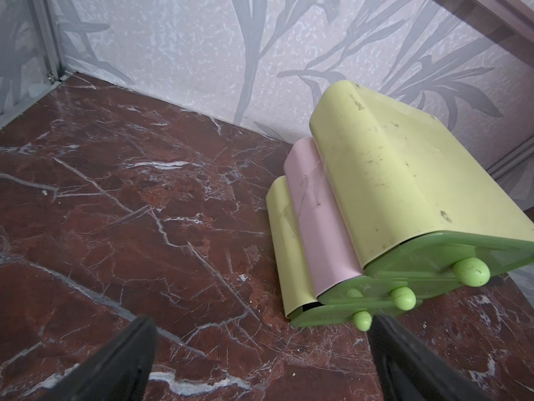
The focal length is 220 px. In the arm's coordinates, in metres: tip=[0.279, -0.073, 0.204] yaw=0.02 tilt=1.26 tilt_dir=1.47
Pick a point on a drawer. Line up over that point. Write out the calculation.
Drawer: pixel (394, 173)
Going straight down, the gripper lands at: (191, 387)
Gap right in the image ~ 0.103 m
Gap up in the image ~ 0.108 m
Image right, in the arm's axes = (cos(yaw), sin(yaw)) = (cos(0.02), sin(0.02)) = (1.000, 0.020)
Image up, in the arm's axes = (-sin(yaw), cos(yaw)) = (-0.020, 1.000)
Move = gap right * image right + gap up * image up = 0.103 * (1.000, 0.020) + 0.108 * (-0.020, 1.000) = (0.101, 0.110) m
Goal = tip + move = (0.279, -0.073) + (0.101, 0.110) = (0.380, 0.037) m
Length of the move = sqrt(0.101**2 + 0.110**2) = 0.149 m
Lined up already (within 0.02 m)? 0.149 >= 0.02, so no
